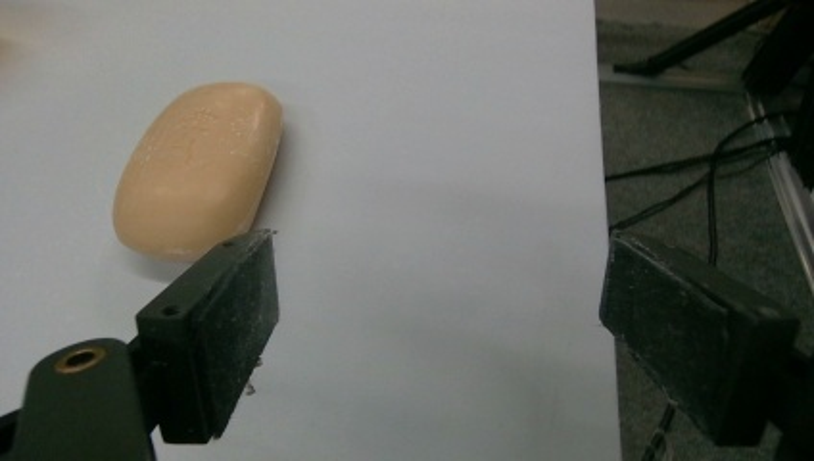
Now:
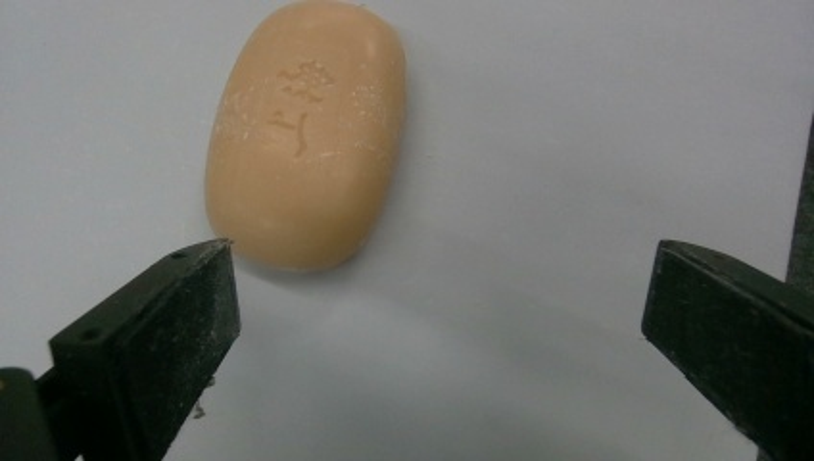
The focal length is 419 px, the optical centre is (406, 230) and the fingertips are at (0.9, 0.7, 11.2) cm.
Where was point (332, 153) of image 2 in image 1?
[212, 159]
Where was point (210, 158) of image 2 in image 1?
[120, 179]
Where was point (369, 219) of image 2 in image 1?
[246, 207]
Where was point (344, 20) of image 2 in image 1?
[231, 86]
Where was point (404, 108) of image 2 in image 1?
[280, 142]
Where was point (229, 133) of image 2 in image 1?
[137, 159]
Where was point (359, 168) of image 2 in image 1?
[234, 168]
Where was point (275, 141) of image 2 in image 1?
[169, 157]
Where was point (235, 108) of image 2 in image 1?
[143, 145]
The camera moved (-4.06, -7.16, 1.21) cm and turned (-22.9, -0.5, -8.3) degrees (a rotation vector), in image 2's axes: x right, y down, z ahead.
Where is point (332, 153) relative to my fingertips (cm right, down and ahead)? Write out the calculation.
Same point in image 1: (212, 159)
Lens distortion: small
Corrected for the turn = (212, 159) rotated by (22.9, 0.5, 8.3) degrees = (209, -71)
Disparity in y = -71 − 153 = -224 px
Pixels from centre = -71 − 230 = -301 px
Depth = (focal length × move down − pixels from centre × move ahead) / disparity = (419 × (-7.16) − (-301) × 1.21) / (-224) = (-3000.04 − (-364.21)) / (-224) = -2635.83 / (-224) = 11.8 cm
Right of the camera = (x − centre x) × depth / focal length = (332 − 406) × 11.8 / 419 = -2.1 cm
Down from the camera = (y − centre y) × depth / focal length = (153 − 230) × 11.8 / 419 = -2.2 cm
Offset = (right, down, depth) − fingertips = (-2.1, -2.2, 11.8) − (0.9, 0.7, 11.2) = (-3.0, -2.9, 0.6) cm
Is that point where the fingertips would close? no
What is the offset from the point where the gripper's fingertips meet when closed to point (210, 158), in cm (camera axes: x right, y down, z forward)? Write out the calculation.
Same point in image 1: (120, 179)
Lens distortion: small
Corrected for the turn = (120, 179) rotated by (22.9, 0.5, 8.3) degrees = (103, -60)
Disparity in y = -60 − 158 = -218 px
Pixels from centre = -60 − 230 = -290 px
Depth = (focal length × move down − pixels from centre × move ahead) / disparity = (419 × (-7.16) − (-290) × 1.21) / (-218) = (-3000.04 − (-350.9)) / (-218) = -2649.14 / (-218) = 12.2 cm
Right of the camera = (x − centre x) × depth / focal length = (210 − 406) × 12.2 / 419 = -5.7 cm
Down from the camera = (y − centre y) × depth / focal length = (158 − 230) × 12.2 / 419 = -2.1 cm
Offset = (right, down, depth) − fingertips = (-5.7, -2.1, 12.2) − (0.9, 0.7, 11.2) = (-6.6, -2.8, 1.0) cm
Is that point where the fingertips would close? no
